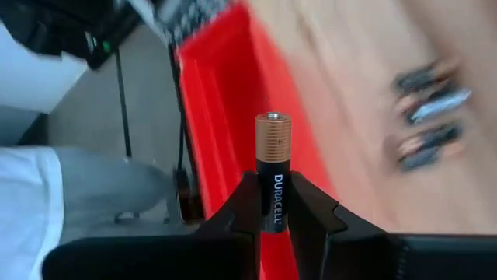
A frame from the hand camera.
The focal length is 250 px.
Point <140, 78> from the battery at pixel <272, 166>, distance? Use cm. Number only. 180.3
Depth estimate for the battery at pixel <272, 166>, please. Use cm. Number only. 9.6
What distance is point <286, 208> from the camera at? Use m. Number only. 0.100
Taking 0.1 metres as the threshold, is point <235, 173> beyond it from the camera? yes
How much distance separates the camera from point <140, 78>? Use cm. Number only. 167.5
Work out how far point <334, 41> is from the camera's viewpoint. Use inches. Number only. 11.5
